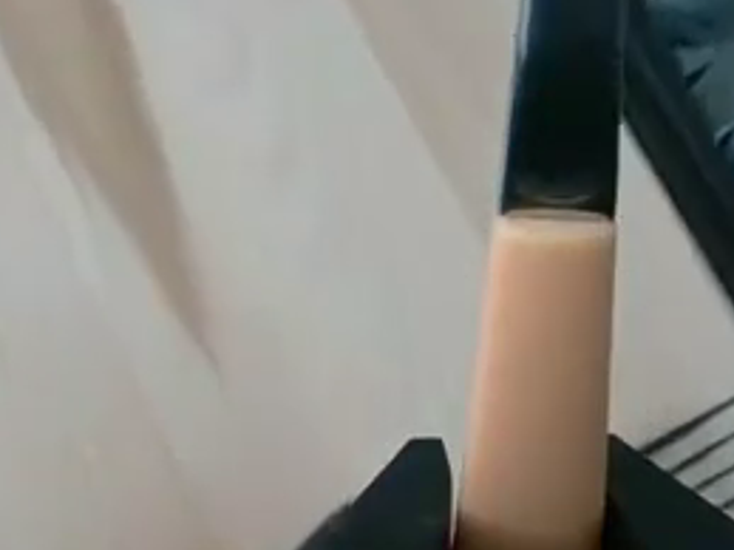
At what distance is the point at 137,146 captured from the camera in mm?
224

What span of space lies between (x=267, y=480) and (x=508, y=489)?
131mm

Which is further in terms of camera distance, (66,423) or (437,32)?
(437,32)

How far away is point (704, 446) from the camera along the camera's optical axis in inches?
8.64

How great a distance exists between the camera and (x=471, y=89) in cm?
24.0

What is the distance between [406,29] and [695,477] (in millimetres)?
135

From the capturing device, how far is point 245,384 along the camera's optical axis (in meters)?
0.211

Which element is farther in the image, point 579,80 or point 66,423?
point 66,423

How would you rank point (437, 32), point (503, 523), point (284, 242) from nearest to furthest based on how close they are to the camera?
point (503, 523) → point (284, 242) → point (437, 32)

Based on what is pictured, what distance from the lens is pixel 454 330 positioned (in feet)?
0.723

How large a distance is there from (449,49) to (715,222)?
0.083 metres

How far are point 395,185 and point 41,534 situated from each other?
0.372 ft

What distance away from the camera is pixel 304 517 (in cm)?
20.3

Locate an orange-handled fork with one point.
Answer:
(539, 375)

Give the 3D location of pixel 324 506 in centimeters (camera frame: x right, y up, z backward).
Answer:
(-0.9, -5.2, -20.5)

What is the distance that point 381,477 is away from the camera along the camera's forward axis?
0.092 meters

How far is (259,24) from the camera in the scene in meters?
0.238

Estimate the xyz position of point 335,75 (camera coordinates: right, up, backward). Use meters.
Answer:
(-0.007, 0.050, -0.236)
